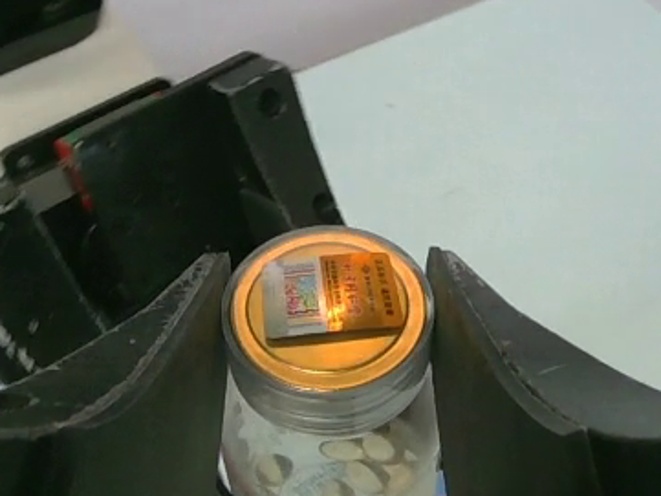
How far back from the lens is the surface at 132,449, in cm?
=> 7.6 cm
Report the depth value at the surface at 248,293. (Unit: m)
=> 0.137 m
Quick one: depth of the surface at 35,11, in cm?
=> 15.8 cm
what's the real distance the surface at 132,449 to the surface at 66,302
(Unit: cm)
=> 10.1 cm
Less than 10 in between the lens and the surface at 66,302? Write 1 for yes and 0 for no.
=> 1
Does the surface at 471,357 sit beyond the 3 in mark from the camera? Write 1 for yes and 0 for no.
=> 1
